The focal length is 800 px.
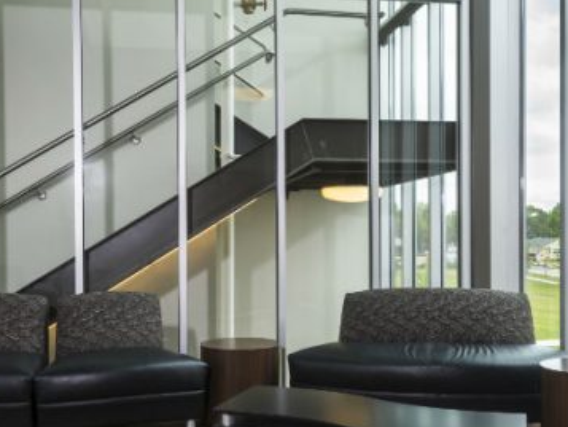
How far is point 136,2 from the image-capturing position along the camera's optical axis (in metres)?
5.91

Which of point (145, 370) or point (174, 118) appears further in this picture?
point (174, 118)

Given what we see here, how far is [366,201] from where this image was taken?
20.0 feet

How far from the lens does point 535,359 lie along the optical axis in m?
4.51

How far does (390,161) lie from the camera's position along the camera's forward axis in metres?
6.14

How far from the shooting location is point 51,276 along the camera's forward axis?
5.65 metres

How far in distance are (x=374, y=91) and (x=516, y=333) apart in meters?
2.13

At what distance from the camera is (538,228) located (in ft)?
18.0

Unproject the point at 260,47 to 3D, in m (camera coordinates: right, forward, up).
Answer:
(-0.17, 6.04, 1.22)

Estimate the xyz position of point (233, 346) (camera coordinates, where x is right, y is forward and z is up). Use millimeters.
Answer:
(-329, 5149, -868)

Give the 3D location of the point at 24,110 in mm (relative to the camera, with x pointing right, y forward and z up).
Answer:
(-1796, 5702, 702)

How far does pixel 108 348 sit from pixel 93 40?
222cm

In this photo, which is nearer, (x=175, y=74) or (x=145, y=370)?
(x=145, y=370)

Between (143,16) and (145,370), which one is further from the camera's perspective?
(143,16)

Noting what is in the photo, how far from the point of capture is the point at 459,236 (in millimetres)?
6183

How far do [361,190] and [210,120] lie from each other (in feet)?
4.09

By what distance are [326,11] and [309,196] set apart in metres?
1.39

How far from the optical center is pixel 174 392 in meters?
4.63

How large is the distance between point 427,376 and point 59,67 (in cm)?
334

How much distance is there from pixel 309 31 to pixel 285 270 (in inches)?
70.8

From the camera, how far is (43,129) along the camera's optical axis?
226 inches
